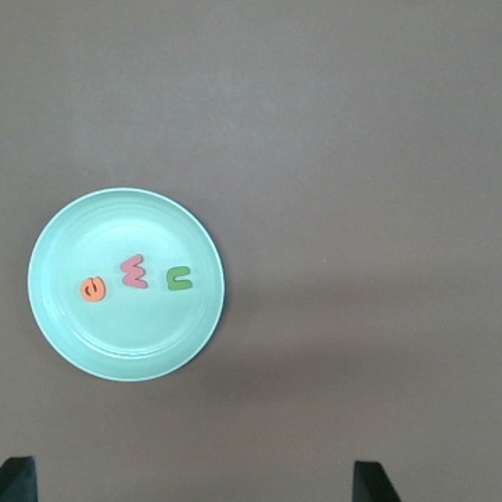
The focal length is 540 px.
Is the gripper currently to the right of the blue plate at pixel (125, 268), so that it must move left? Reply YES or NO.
YES.
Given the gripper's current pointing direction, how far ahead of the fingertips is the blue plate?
39.9 cm.
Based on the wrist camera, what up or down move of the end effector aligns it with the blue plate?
2.3 cm up.
